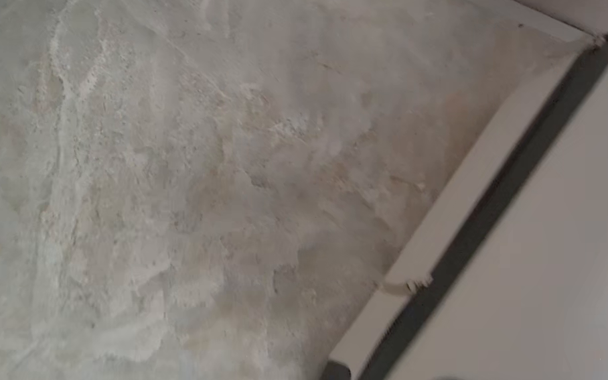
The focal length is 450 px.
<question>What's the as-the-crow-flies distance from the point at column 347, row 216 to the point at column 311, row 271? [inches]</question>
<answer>~1.9 in</answer>
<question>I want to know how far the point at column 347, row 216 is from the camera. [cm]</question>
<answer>~33.8 cm</answer>
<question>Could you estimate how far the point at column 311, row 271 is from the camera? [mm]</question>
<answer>~320 mm</answer>
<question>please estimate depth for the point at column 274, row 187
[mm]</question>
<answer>~318 mm</answer>
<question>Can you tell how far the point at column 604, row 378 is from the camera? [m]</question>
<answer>~0.150 m</answer>
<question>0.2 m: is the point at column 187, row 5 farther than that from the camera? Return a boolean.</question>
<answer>True</answer>
